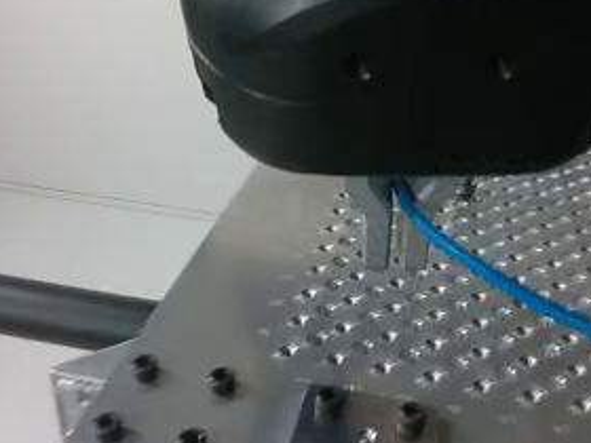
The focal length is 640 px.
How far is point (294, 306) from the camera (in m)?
0.292
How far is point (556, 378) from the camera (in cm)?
26.8
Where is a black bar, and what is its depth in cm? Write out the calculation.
Location: (7, 304)
Edge pixels: (15, 337), (25, 278)
Span in the image = √((25 - 15)² + (337 - 278)²) = 60 px
Actual span ≈ 2.9 cm
Depth = focal length · actual span / span in the image = 640 · 2.9 / 60 = 30.9 cm
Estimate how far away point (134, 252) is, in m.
1.475
